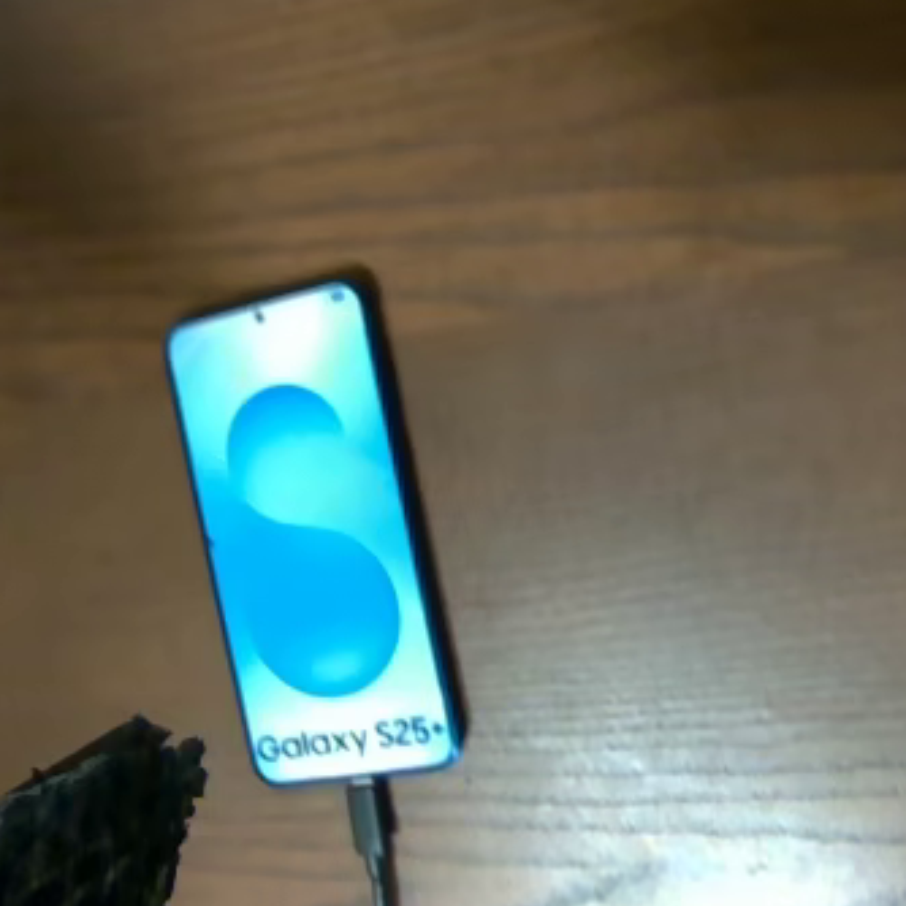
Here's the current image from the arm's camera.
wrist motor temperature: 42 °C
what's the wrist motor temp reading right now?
The wrist motor is at 42 °C.
left shift needed to align gripper with the slim black-bezelled smartphone at column 310, row 527? Write 1 for yes and 0 for no.
1
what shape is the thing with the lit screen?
Rectangle with rounded corners
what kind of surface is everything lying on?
It's a brown wood-grain surface.
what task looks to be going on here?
Charging or plugging in a phone
